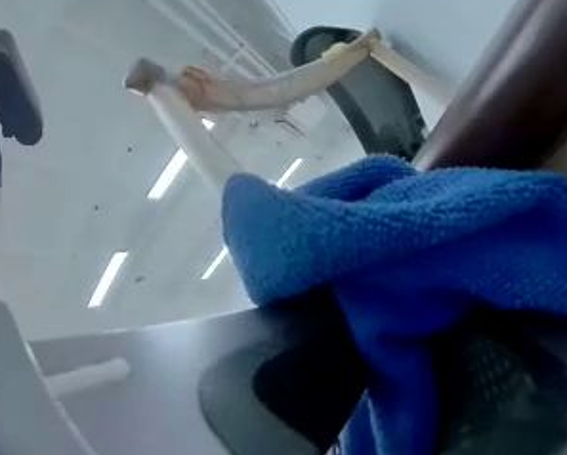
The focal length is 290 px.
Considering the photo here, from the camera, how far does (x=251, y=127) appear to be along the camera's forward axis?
14.667 ft

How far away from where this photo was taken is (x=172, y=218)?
5110 millimetres

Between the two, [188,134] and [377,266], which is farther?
[188,134]

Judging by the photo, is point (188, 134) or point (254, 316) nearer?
point (254, 316)

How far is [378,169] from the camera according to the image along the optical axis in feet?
0.29

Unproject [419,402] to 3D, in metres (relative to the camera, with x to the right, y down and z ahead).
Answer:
(0.039, 0.060, 0.086)

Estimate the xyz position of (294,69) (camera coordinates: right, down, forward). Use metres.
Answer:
(0.005, -0.224, 0.389)

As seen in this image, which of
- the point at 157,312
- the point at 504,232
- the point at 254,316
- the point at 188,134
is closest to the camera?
the point at 504,232

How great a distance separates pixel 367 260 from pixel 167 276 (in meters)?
6.28

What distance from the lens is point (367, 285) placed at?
82 millimetres

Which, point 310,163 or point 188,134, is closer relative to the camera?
point 188,134

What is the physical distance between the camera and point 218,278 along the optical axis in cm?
688.2

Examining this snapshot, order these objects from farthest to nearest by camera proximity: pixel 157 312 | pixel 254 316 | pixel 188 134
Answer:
pixel 157 312 → pixel 188 134 → pixel 254 316

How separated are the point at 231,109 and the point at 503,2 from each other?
0.53 meters

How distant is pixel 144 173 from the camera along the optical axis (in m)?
4.12

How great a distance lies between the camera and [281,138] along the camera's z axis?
5119 millimetres

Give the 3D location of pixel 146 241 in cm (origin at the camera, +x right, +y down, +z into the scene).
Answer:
(-224.2, 29.0, 503.6)

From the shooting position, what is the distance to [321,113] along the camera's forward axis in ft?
15.37

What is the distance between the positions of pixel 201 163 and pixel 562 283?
23.1 centimetres

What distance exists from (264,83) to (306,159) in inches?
228.58

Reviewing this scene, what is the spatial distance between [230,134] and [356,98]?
389.7 cm

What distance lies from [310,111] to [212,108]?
14.821ft

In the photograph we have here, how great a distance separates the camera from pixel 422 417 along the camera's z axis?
3.46 inches
